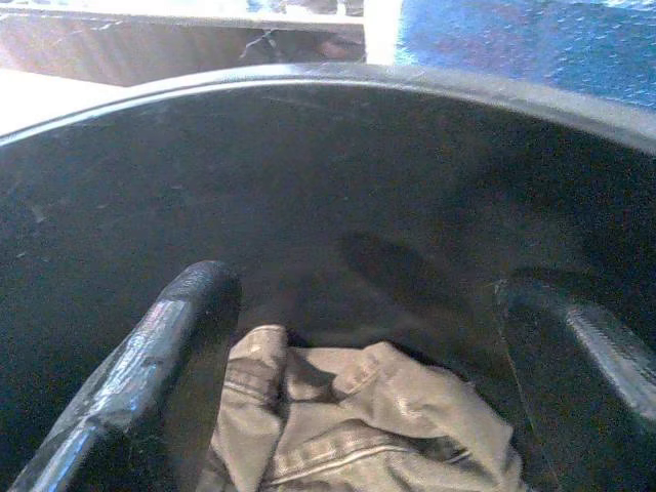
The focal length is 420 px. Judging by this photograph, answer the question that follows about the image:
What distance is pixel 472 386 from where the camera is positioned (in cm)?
19.6

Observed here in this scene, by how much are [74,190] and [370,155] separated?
11.7 centimetres

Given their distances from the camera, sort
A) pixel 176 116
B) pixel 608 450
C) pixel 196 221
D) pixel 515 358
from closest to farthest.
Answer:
pixel 608 450, pixel 515 358, pixel 176 116, pixel 196 221

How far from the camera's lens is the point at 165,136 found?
0.482ft

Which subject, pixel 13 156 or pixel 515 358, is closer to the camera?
pixel 515 358

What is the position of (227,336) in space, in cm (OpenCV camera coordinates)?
(-2.2, 1.9, 8.8)

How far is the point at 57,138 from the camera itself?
0.483 ft

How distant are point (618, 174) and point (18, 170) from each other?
0.616 ft

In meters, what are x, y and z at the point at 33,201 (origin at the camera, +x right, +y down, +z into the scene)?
(-0.118, -0.018, 0.164)

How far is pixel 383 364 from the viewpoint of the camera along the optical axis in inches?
8.23

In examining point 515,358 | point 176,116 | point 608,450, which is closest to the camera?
point 608,450

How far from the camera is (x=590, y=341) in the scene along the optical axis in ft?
0.222

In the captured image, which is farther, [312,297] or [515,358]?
[312,297]

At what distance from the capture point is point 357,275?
7.43 inches

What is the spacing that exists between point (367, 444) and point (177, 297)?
144 millimetres

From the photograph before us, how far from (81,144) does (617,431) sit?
171mm

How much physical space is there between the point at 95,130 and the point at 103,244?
5.8 cm

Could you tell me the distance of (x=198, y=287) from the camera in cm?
8.0

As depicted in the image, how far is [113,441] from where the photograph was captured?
0.178 ft

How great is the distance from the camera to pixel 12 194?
15.9 centimetres

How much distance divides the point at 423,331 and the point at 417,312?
0.013 metres

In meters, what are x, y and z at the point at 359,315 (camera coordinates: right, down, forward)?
(0.013, 0.034, 0.208)

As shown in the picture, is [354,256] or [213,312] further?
[354,256]
